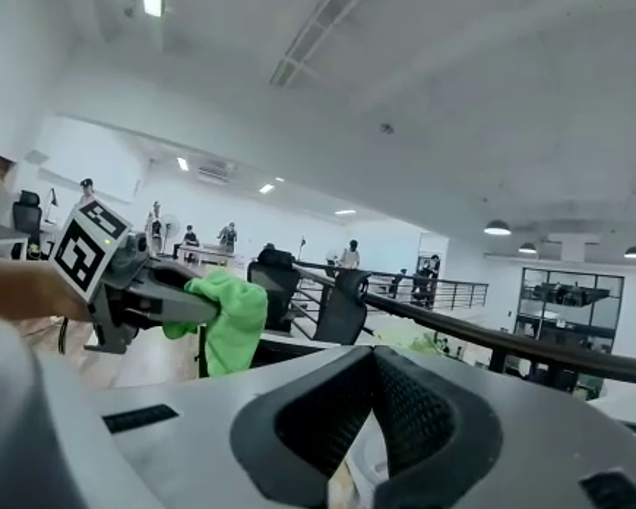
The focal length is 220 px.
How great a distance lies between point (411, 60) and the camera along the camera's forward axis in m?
1.901

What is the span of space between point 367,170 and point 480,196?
8.824 feet

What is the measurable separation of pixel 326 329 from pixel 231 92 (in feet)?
10.462

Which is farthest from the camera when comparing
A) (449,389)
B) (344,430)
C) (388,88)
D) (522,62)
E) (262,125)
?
(262,125)

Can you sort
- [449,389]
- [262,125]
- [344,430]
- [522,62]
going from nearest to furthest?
[449,389], [344,430], [522,62], [262,125]

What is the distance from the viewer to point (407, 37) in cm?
163.5

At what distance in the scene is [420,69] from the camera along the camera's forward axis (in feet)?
6.456

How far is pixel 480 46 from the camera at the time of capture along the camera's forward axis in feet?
4.388

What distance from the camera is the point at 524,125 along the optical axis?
1914 mm

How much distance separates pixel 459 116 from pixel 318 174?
2.313m

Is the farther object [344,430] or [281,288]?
[281,288]

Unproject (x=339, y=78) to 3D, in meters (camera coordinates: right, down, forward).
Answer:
(0.185, -2.407, 2.522)

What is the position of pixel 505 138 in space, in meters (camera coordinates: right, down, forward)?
(2.734, -1.774, 2.288)

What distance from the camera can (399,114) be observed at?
2811 millimetres

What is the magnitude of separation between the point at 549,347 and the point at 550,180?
13.949ft

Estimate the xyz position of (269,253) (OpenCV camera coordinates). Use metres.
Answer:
(-0.488, -0.006, 2.275)

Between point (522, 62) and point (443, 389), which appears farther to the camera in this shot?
point (522, 62)

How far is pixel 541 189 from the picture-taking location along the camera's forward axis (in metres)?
2.753

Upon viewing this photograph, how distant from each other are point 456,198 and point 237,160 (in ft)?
13.840

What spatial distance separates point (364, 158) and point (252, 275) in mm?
2553

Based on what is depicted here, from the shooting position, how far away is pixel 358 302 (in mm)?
1117

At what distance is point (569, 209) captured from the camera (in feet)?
9.047

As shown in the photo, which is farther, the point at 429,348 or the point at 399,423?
the point at 429,348
